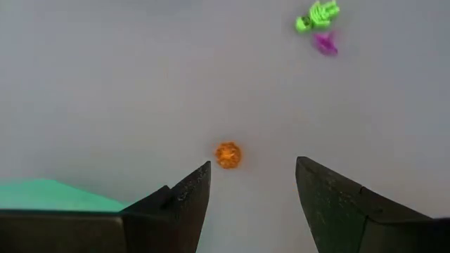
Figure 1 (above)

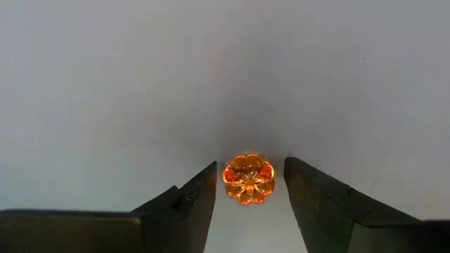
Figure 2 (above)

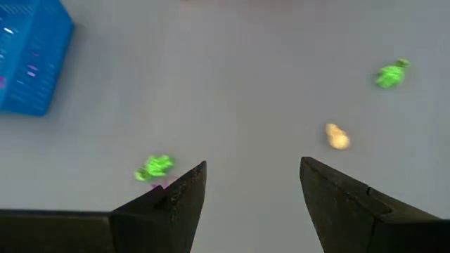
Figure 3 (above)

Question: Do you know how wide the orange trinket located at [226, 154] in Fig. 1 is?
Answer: 22 millimeters.

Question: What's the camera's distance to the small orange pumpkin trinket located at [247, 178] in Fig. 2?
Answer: 93 millimeters.

